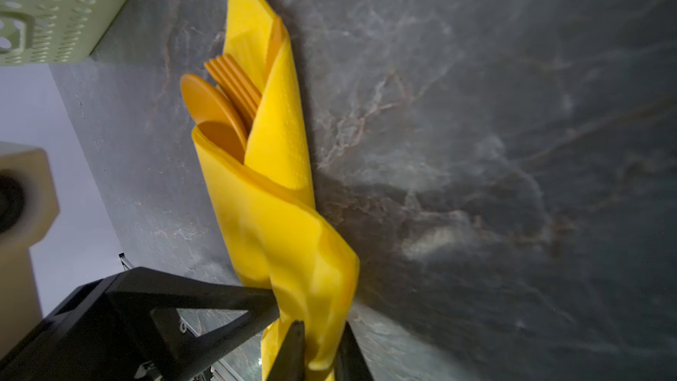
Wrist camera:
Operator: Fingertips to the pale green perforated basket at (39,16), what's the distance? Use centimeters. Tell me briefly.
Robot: 23.0 centimetres from the fingertips.
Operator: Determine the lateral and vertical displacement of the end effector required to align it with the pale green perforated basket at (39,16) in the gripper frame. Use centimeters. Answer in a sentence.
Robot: You'd move 16.5 centimetres to the left and 10.6 centimetres up.
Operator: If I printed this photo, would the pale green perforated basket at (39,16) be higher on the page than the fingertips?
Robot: Yes.
